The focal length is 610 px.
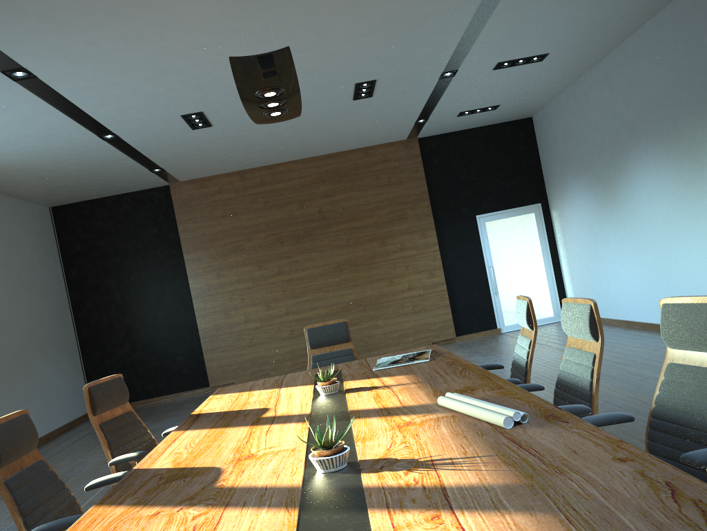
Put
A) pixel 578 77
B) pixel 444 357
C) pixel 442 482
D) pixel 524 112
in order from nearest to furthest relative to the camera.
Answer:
1. pixel 442 482
2. pixel 444 357
3. pixel 578 77
4. pixel 524 112

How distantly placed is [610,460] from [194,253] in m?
9.69

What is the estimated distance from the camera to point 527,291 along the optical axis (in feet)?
36.3

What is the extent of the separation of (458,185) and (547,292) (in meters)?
2.51

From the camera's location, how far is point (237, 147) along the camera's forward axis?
9.11 m

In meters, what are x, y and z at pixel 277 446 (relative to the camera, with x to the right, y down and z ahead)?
(-0.32, 0.65, 2.60)

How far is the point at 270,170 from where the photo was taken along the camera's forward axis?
10704 millimetres

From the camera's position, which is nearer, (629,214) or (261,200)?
(629,214)

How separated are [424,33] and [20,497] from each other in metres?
5.34

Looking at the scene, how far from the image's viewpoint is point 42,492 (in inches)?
112

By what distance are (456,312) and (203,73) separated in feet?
21.2

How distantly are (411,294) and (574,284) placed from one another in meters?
2.81

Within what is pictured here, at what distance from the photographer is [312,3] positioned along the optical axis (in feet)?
16.4

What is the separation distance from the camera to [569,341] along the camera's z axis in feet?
10.7

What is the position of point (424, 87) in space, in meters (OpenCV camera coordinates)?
(0.93, -2.67, 7.93)

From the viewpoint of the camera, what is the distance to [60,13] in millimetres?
4390

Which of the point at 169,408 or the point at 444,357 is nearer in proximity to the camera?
the point at 444,357

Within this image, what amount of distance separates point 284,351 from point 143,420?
2664mm

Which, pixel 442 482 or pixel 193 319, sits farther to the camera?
pixel 193 319

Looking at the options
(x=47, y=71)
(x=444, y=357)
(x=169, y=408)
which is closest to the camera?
(x=444, y=357)

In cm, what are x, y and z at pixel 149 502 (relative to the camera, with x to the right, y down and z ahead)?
(-72, 73, 215)

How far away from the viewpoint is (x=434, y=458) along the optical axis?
202 centimetres

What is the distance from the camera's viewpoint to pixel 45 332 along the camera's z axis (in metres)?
9.61
